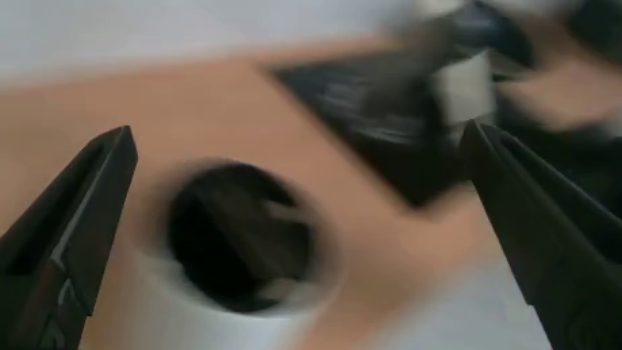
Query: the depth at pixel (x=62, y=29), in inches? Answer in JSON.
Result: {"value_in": 22.9}
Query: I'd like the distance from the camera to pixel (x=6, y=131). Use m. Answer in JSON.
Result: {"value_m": 0.502}
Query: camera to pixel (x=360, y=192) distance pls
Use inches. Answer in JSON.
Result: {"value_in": 23.1}
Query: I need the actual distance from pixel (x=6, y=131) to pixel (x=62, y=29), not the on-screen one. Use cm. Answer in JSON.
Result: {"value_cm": 17.7}
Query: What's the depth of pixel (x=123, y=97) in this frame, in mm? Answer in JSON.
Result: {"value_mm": 611}
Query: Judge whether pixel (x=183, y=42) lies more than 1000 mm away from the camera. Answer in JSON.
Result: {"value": false}
